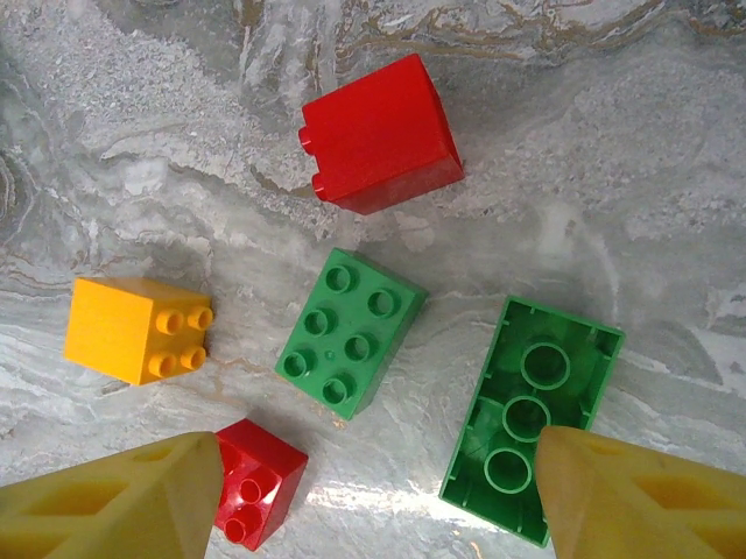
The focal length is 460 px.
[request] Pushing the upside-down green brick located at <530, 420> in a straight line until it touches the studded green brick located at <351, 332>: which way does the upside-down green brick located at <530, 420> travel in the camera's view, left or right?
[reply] left
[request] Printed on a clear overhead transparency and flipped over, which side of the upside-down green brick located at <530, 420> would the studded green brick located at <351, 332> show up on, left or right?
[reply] right
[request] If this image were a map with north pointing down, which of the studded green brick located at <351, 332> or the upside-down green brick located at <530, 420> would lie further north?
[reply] the upside-down green brick
